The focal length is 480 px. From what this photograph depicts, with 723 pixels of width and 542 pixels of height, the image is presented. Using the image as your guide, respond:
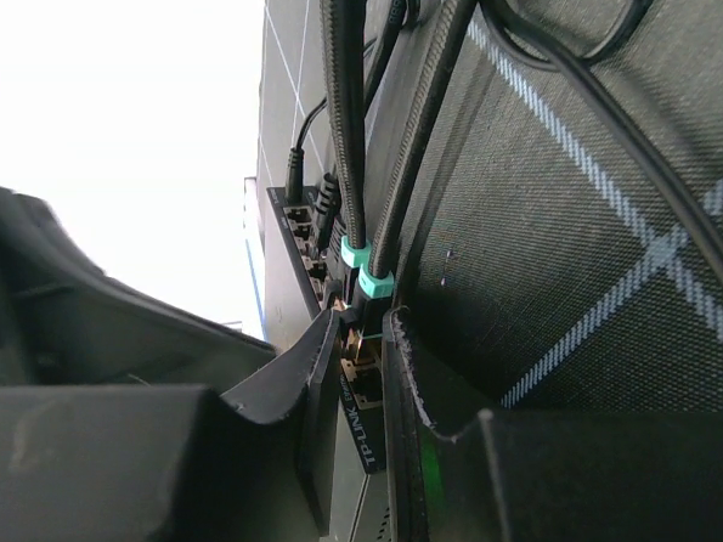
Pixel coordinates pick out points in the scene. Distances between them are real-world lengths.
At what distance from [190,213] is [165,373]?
385 mm

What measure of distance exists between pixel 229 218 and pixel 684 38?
53.0cm

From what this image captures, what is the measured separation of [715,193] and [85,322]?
0.182 metres

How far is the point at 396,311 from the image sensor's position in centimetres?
14.1

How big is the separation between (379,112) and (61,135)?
1.249 feet

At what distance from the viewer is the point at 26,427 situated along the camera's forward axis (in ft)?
0.108

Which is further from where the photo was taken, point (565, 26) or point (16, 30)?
point (16, 30)

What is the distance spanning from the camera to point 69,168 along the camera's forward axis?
448 millimetres

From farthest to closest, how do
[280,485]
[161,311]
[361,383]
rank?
1. [161,311]
2. [361,383]
3. [280,485]

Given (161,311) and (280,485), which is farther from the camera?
(161,311)

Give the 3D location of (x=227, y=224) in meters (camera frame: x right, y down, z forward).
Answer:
(-0.156, -0.055, 0.559)

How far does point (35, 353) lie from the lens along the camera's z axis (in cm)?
16.3

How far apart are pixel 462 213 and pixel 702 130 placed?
0.061 m

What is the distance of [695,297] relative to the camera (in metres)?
0.063

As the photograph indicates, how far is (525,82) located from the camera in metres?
0.090

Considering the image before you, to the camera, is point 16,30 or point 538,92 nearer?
point 538,92

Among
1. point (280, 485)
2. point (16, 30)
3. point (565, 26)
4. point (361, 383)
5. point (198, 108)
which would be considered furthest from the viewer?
point (198, 108)

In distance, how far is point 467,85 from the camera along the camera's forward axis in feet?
0.358

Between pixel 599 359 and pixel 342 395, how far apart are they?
8.4cm

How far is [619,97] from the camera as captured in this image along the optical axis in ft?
0.233

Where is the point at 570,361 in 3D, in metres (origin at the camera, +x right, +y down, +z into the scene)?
(0.038, 0.017, 0.086)

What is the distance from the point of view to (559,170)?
0.276 ft

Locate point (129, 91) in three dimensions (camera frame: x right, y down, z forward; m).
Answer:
(-0.197, -0.153, 0.403)
